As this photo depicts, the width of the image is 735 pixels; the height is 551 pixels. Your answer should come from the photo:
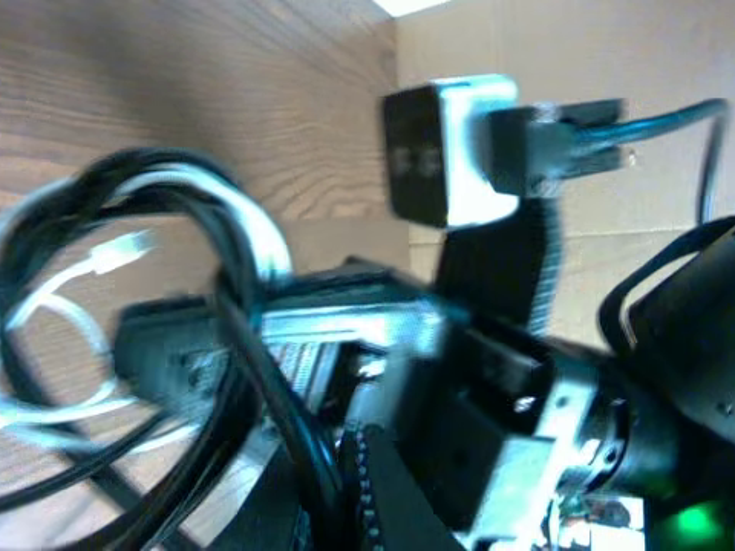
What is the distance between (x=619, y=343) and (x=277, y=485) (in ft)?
0.482

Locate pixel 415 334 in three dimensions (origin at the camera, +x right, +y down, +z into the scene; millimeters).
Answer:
(12, 16, 133)

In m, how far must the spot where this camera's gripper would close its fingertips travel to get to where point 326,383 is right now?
0.035

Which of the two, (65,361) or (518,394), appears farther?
(65,361)

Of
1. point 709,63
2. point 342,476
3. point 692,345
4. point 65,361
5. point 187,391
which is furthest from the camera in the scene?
point 709,63

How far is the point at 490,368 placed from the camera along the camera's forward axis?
131 millimetres

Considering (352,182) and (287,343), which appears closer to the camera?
(287,343)

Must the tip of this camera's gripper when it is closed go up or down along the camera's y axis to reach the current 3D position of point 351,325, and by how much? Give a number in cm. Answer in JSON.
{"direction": "up", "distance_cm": 2.1}

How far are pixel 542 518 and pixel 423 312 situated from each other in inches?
2.27

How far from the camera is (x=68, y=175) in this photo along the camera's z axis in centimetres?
34.3

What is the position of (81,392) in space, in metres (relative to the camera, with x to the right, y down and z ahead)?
(-0.210, 0.086, 0.351)

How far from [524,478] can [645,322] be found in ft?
0.269

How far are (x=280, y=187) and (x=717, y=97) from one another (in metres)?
0.604

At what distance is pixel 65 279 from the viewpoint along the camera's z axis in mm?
340

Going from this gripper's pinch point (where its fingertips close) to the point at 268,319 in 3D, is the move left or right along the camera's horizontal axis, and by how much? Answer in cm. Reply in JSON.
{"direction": "left", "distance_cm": 1.7}

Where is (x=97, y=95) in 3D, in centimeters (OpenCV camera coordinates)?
(-20.5, -13.7, 36.4)

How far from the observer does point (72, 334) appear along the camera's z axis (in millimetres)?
346

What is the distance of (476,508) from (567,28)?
0.828 m

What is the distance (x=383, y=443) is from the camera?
0.083 metres

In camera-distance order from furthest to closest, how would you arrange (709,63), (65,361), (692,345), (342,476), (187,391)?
1. (709,63)
2. (65,361)
3. (692,345)
4. (187,391)
5. (342,476)

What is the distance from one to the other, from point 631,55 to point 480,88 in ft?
2.466

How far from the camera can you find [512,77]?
0.813 m

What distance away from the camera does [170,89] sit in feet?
1.407

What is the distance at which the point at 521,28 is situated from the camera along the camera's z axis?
0.799 metres

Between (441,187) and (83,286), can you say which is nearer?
(441,187)

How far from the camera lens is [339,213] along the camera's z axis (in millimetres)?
700

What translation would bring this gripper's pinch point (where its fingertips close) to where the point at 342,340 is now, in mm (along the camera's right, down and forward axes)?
(0, -17, 31)
